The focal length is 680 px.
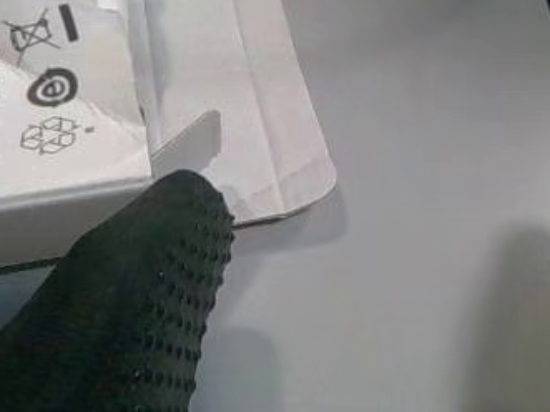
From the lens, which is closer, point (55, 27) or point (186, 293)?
point (186, 293)

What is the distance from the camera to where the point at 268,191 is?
0.427 feet

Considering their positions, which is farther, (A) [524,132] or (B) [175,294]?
(A) [524,132]

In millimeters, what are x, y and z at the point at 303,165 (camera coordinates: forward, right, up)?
(134, 6, 8)

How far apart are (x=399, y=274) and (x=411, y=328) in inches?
0.41

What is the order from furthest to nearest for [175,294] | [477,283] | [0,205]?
[477,283]
[0,205]
[175,294]

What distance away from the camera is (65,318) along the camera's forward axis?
0.221 ft

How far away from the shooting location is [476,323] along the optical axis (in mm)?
122

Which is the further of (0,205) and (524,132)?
(524,132)

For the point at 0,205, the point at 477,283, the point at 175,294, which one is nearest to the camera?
the point at 175,294

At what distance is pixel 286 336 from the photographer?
0.121 m

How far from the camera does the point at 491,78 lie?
15.5 cm

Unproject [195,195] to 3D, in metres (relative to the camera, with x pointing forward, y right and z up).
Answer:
(0.090, -0.010, 0.001)

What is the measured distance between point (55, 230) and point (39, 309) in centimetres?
4.3

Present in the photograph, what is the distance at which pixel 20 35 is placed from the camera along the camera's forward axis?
0.378ft

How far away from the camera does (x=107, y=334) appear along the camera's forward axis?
0.217 ft

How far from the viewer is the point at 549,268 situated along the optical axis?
0.128 meters

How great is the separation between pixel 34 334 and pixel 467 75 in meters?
0.120

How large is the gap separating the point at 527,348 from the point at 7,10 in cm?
10.7

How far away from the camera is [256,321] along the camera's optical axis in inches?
4.80

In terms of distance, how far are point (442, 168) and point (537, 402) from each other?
0.165 ft

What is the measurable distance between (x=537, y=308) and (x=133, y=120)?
0.080 m

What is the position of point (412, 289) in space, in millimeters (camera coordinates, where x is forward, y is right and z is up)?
(125, 26, -16)
